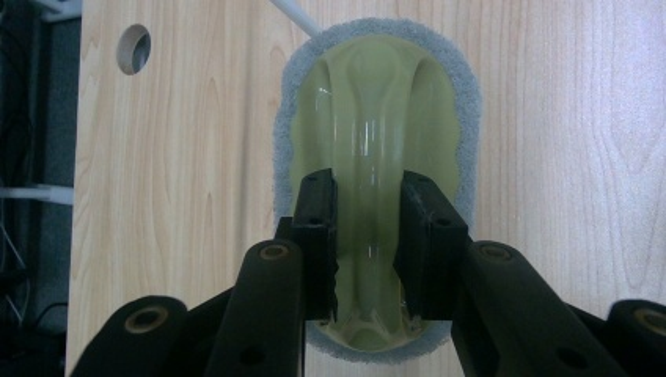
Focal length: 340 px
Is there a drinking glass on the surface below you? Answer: No, I don't see a drinking glass there.
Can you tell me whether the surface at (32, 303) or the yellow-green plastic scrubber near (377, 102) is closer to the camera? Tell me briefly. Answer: The yellow-green plastic scrubber near (377, 102) is nearer the lens.
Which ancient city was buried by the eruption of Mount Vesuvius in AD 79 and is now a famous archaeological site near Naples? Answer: Pompeii was buried by that eruption.
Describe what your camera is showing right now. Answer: My gripper's black fingers are on either side of the green handle of a scrubber with a grey pad, above a light wood-grain surface.
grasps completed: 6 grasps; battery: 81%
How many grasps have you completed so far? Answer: I have completed 6 grasps so far.
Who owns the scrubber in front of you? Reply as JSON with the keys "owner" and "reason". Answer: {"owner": null, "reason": "I can't tell who owns it from the photo."}
